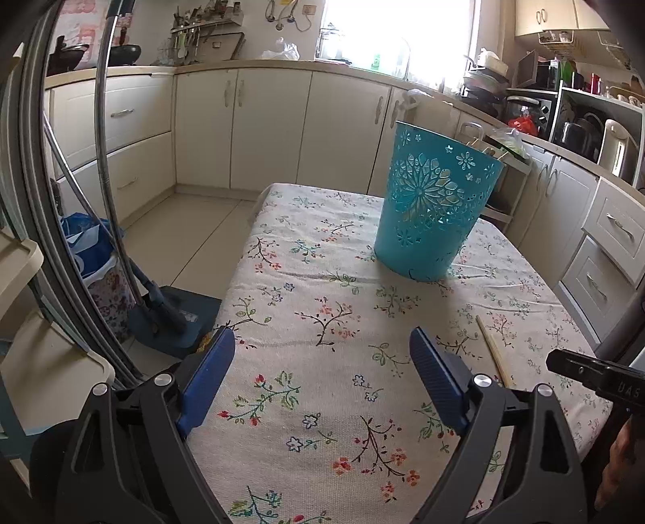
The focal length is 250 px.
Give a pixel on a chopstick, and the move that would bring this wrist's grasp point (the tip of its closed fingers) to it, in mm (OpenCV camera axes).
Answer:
[494,349], offset (176, 53, 65)

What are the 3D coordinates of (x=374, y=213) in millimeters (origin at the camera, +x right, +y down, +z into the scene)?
(89, -82, 402)

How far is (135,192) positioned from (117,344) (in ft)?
2.902

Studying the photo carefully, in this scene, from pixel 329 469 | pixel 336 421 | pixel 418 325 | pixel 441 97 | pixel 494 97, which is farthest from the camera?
pixel 494 97

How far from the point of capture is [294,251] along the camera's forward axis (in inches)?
10.77

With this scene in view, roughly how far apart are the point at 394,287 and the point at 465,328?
0.297 feet

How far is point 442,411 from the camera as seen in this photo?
0.231 feet

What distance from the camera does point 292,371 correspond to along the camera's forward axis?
157 millimetres

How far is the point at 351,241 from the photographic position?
1.029 feet

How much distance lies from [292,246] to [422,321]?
16.1cm

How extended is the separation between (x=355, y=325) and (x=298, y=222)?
0.175m

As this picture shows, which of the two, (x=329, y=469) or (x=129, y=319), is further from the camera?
(x=129, y=319)

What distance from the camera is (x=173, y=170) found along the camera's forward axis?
1212 mm

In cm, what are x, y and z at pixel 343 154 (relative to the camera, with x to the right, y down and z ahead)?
(11.0, -53.4, 114.4)

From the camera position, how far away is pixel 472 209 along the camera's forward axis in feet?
0.696

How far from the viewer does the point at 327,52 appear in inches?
49.11

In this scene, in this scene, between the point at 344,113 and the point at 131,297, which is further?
the point at 344,113

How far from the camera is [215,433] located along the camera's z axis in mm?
108
